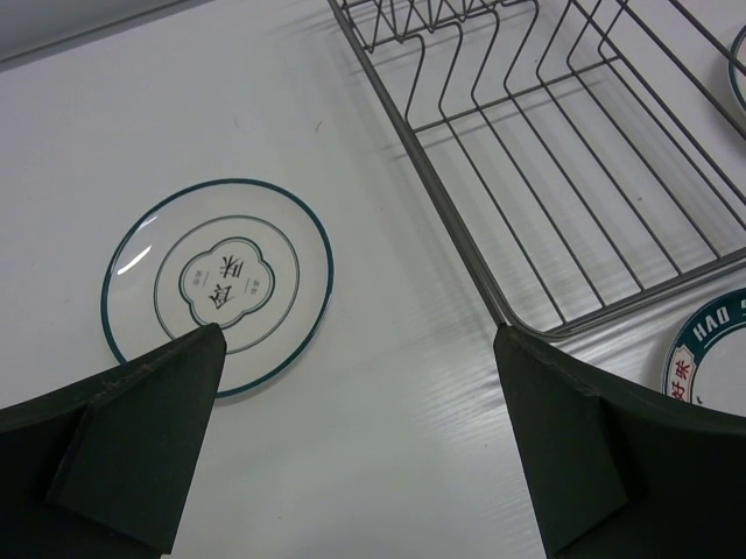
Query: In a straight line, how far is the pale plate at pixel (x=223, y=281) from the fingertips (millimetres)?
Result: about 241 mm
